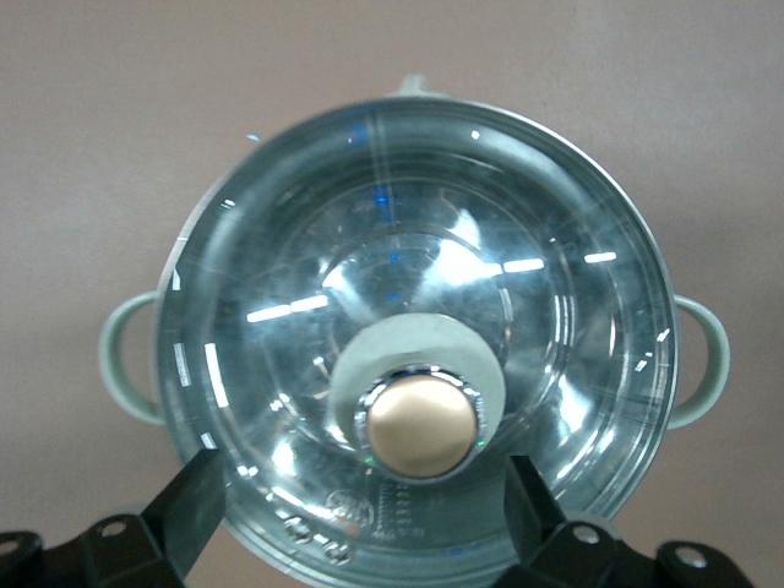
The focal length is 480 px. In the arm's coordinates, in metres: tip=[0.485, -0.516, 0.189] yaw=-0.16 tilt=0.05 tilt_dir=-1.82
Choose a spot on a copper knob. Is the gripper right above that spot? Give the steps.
Copper knob: at (423, 424)
Where the gripper would land: (383, 349)
Error right in the image ≈ 0.019 m
Error up in the image ≈ 0.024 m, after correcting for the viewing angle (in raw pixels, the point is below the landing spot)
Image right, in the arm's axes = (cos(yaw), sin(yaw)) = (cos(-0.16), sin(-0.16)) = (0.987, -0.159)
Image up, in the arm's axes = (-sin(yaw), cos(yaw)) = (0.159, 0.987)
Move = error right × image right + error up × image up = 0.019 × (0.987, -0.159) + 0.024 × (0.159, 0.987) = (0.023, 0.021) m
Goal = tip + move = (0.485, -0.516) + (0.023, 0.021) = (0.508, -0.495) m
Length of the move = √(0.023² + 0.021²) = 0.031 m
Lined up (within 0.02 m)? 0.031 ≥ 0.02, so no
